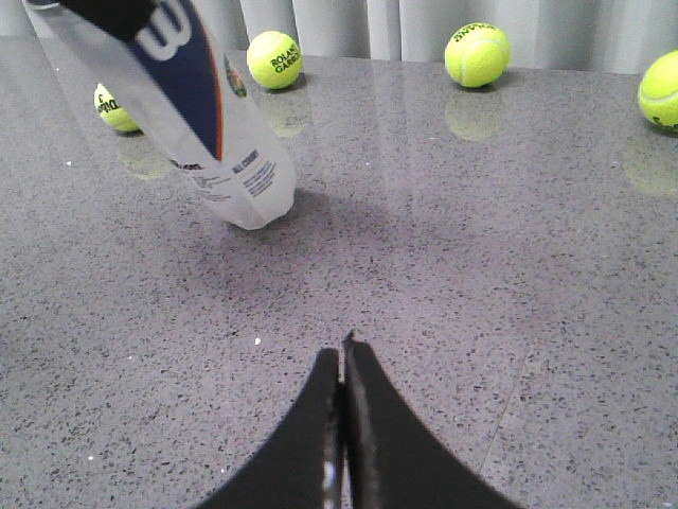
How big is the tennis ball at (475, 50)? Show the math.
Actual size ≈ 6.5 cm
Edges: (467, 24), (486, 83)
Size in the image = √((486 − 467)² + (83 − 24)²) = 62 px
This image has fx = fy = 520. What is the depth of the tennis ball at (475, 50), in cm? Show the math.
Distance = focal length × actual size / size in the image = 520 × 6.5 / 62 = 54.5 cm
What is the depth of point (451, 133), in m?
0.511
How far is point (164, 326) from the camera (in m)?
0.343
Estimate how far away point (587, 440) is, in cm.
24.7
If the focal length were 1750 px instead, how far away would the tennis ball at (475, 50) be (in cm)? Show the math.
Distance = focal length × actual size / size in the image = 1750 × 6.5 / 62 = 183.5 cm
